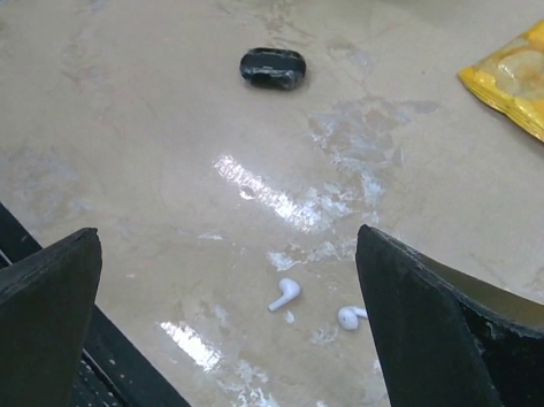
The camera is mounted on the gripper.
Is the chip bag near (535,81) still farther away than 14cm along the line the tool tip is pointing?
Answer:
Yep
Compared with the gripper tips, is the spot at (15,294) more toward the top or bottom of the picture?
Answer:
Bottom.
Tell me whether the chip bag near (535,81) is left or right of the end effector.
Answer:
Right.
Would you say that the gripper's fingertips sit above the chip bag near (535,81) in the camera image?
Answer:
Nope.
